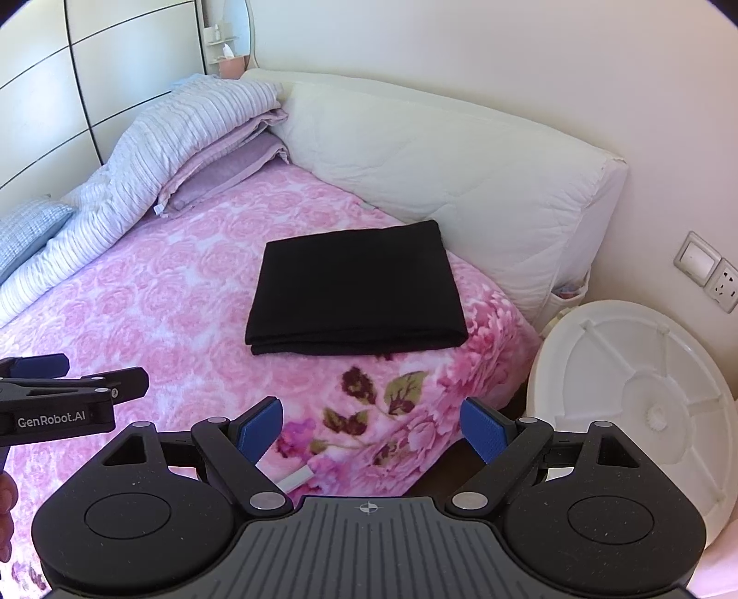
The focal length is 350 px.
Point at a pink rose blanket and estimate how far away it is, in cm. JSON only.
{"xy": [162, 300], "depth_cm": 62.8}
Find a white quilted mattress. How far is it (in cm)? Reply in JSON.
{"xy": [438, 152], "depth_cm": 57.8}
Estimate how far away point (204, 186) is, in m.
0.873
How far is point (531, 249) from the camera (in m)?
0.520
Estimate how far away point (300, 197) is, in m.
0.820
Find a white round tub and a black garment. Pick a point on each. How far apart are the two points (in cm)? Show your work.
White round tub: pixel (641, 392), depth ≈ 42.2 cm
Black garment: pixel (358, 290), depth ≈ 53.5 cm
Difference in the image plane ≈ 50.6 cm
Depth difference = 53.5 - 42.2 = 11.3 cm
Total distance = √(difference in the image plane² + depth difference²) = √(50.6² + 11.3²) = 51.8 cm
